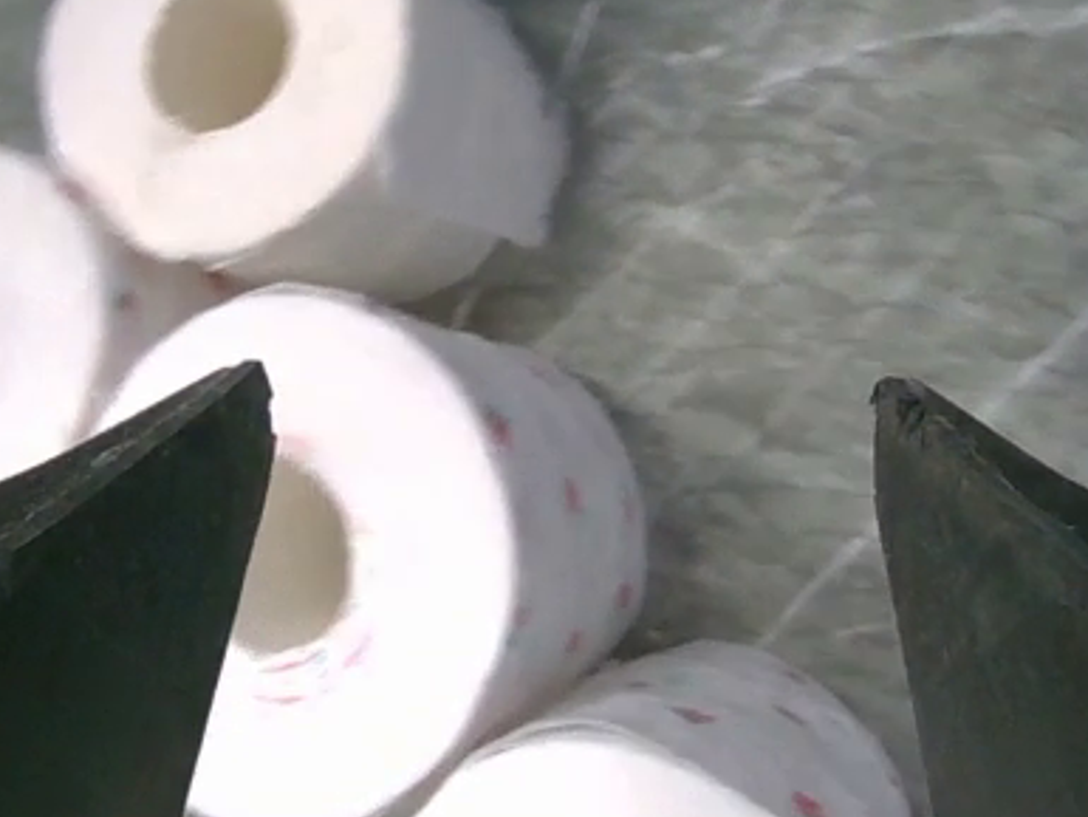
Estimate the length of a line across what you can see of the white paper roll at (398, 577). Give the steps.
Actual size ≈ 10.0 cm
Opposite edges: (336, 294), (440, 769)
Size in pixels = √((440 − 336)² + (769 − 294)²) = 486 px
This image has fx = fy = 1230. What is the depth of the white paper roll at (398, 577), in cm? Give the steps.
Depth = focal length × actual size ÷ size in pixels = 1230 × 10.0 ÷ 486 = 25.3 cm
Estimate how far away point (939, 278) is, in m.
0.346
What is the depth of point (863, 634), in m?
0.336
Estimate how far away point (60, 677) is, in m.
0.094
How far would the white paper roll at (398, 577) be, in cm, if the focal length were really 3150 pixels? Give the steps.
Depth = focal length × actual size ÷ size in pixels = 3150 × 10.0 ÷ 486 = 64.8 cm
